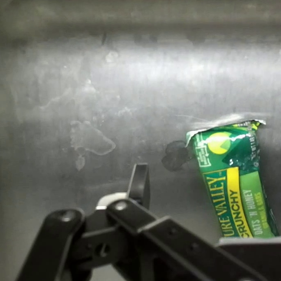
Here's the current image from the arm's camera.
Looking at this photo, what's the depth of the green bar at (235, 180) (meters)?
0.190 m

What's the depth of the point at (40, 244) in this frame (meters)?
0.097 m

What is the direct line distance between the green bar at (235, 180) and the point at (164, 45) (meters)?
0.104 m

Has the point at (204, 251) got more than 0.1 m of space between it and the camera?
no

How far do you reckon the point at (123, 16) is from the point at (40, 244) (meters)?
0.162 m

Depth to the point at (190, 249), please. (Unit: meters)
0.082 m

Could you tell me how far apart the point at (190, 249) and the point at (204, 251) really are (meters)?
0.004 m

